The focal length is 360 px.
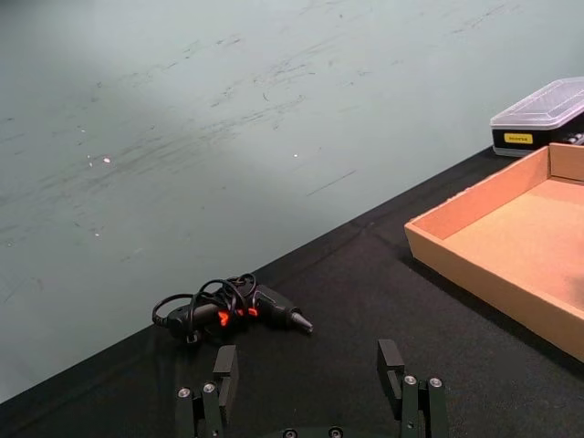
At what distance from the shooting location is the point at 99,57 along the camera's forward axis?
1.896 ft

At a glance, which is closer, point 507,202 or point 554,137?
point 507,202

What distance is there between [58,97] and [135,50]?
0.145m

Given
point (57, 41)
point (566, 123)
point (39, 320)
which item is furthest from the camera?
point (39, 320)

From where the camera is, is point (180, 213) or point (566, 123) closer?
point (566, 123)

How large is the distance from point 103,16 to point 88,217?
336mm

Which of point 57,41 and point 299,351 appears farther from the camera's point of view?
point 57,41

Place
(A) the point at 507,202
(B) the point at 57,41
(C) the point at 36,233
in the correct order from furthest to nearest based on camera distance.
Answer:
(C) the point at 36,233 > (B) the point at 57,41 > (A) the point at 507,202

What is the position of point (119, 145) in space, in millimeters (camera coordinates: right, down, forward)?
(-305, -119, 625)

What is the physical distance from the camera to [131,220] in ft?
2.193

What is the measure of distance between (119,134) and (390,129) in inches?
21.00

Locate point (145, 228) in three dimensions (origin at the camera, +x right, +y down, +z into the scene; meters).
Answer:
(-0.281, 0.028, 0.680)

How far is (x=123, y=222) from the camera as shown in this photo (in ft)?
2.182

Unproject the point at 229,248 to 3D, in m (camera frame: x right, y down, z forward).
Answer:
(-0.132, 0.072, 0.744)

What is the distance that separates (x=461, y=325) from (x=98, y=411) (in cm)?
34.0

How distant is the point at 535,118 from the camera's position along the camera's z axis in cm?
44.1

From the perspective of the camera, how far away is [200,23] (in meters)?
0.606

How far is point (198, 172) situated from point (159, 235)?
0.474 feet

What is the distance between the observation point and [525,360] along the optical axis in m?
0.235

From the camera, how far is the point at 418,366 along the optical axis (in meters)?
0.260

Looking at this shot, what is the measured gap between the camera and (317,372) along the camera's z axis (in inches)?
11.35

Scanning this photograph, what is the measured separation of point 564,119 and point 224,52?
20.41 inches

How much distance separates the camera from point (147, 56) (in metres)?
0.597
